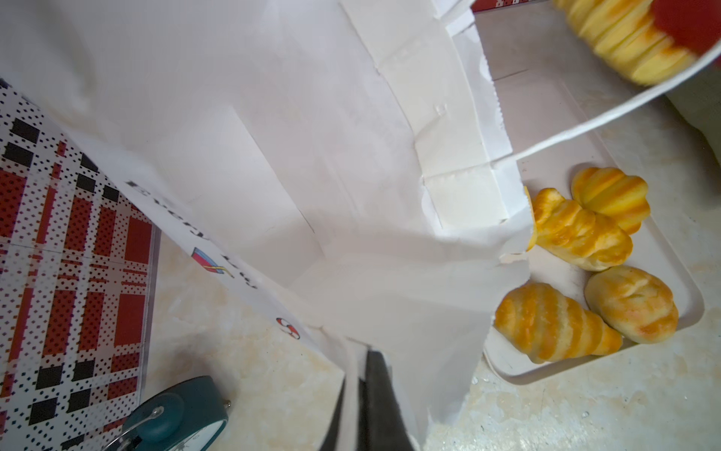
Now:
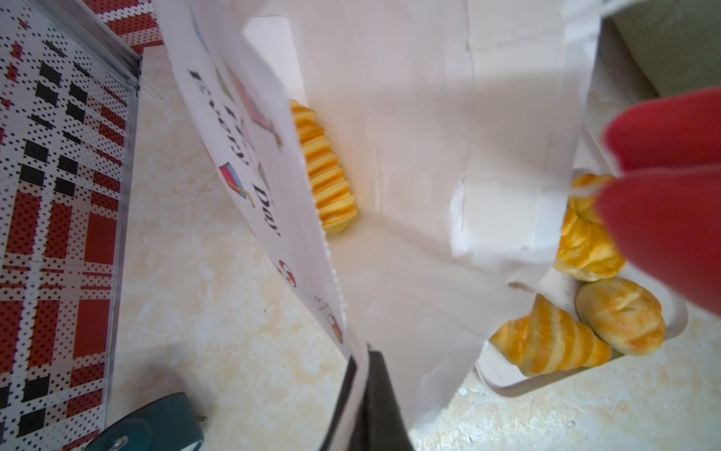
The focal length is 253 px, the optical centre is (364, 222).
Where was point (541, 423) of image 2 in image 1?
[554, 413]
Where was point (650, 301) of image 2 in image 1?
[660, 287]
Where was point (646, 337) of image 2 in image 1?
[658, 323]
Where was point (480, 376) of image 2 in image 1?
[490, 365]
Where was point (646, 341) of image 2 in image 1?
[658, 328]
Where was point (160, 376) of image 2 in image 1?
[189, 362]
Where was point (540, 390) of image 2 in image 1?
[551, 379]
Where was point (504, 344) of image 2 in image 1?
[512, 331]
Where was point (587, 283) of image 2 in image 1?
[595, 273]
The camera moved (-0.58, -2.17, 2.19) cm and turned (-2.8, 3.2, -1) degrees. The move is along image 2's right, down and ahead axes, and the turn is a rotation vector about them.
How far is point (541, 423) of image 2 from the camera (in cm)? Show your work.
Same point in image 1: (554, 413)
Lens distortion: small, but non-square pixels can throw off triangulation
Depth by eye ≈ 28.8 cm
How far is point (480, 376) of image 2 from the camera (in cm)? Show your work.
Same point in image 1: (490, 365)
Lens distortion: small, but non-square pixels can throw off triangulation
Depth by eye ≈ 29.8 cm
